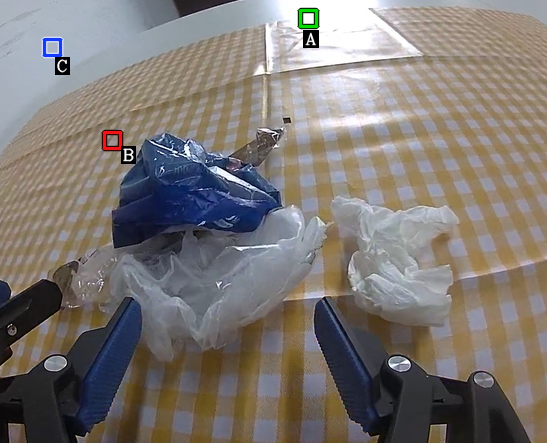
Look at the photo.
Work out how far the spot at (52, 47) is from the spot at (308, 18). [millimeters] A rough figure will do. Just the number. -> 872
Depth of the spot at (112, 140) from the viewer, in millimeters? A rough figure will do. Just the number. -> 335
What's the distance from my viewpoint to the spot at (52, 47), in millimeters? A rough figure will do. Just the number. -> 749
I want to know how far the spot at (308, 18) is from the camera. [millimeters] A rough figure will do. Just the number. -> 477
